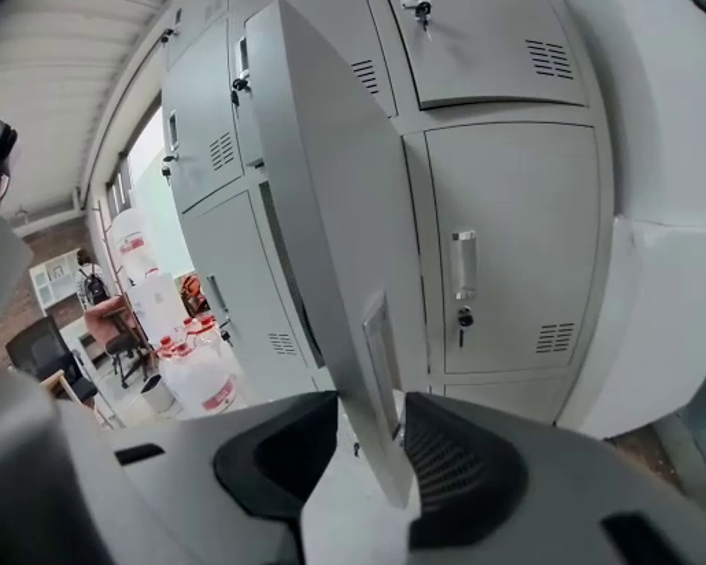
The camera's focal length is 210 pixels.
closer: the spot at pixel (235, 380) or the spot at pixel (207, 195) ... The spot at pixel (207, 195)
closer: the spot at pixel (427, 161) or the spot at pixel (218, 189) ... The spot at pixel (427, 161)
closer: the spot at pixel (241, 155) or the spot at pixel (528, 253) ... The spot at pixel (528, 253)
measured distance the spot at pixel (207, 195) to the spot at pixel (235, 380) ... 0.903 m
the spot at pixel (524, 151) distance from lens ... 0.203 m
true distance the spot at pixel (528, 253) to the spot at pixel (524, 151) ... 0.146 m
